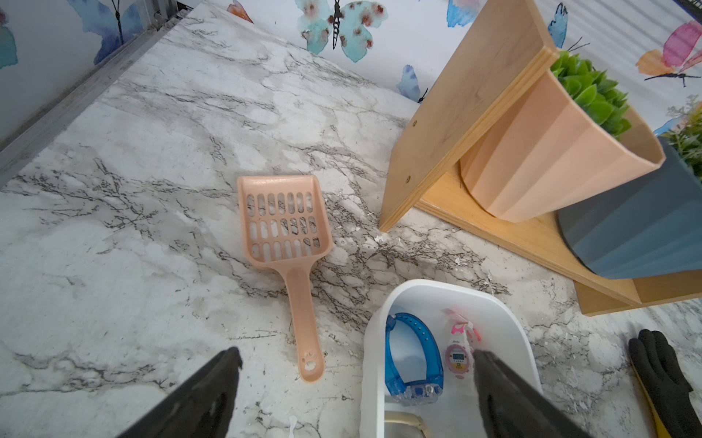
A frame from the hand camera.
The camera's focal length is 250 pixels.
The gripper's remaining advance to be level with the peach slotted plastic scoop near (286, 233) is 17.6 cm.
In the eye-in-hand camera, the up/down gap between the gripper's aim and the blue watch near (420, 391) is 12.9 cm down.
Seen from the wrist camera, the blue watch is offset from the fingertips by 5.7 cm to the right.
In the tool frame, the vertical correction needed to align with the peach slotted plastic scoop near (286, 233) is 4.5 cm down.
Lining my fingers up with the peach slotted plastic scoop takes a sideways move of 7.5 cm to the left.
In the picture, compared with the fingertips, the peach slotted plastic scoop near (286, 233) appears higher.
